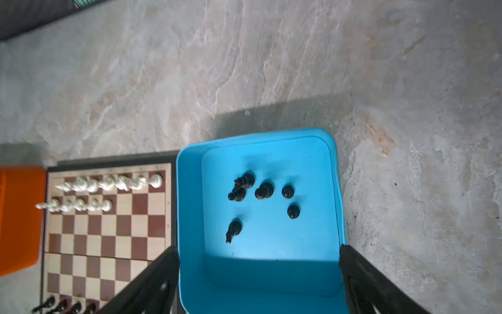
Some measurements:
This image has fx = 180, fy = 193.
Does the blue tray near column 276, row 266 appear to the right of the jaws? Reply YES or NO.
YES

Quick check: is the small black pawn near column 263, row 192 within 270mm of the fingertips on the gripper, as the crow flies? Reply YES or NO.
YES

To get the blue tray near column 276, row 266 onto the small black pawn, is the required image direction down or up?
up

